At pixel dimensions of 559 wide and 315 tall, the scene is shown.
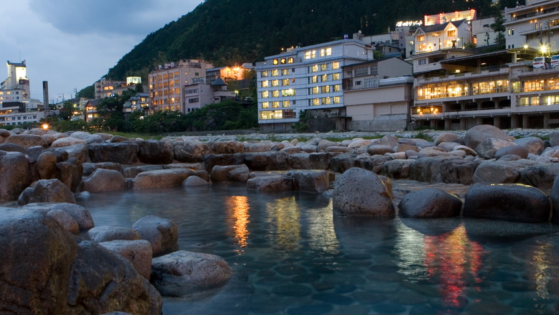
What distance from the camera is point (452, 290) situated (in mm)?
5462

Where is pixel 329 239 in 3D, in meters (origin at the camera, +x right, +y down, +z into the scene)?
(0.82, 1.35, 8.12)

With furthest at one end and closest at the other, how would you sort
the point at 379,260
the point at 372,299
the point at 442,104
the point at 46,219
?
the point at 442,104 > the point at 379,260 > the point at 372,299 > the point at 46,219

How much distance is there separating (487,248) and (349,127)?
5395 centimetres

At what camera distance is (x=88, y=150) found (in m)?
20.6

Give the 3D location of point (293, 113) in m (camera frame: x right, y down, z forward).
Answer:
(1.90, -5.79, 66.17)

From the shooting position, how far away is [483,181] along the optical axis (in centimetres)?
1274

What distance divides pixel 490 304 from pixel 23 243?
14.4 ft

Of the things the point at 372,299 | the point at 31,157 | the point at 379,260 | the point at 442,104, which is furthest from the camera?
the point at 442,104

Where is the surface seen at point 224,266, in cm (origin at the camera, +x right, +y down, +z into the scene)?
(-69, 138, 619)

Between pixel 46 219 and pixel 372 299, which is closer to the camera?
pixel 46 219

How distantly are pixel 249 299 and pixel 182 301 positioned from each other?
0.72 meters

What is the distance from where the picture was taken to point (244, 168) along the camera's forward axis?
18665 millimetres

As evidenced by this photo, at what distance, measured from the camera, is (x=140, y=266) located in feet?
18.0

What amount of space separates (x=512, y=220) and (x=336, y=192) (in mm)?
3426

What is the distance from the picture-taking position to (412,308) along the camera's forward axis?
197 inches

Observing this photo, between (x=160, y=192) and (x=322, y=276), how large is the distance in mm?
10454

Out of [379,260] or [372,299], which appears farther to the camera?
[379,260]

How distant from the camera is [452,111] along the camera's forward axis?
5299 centimetres

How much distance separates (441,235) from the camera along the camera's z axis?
811 centimetres

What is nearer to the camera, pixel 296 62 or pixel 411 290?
pixel 411 290

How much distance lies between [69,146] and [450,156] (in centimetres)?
1496

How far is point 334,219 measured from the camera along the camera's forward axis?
9719 mm
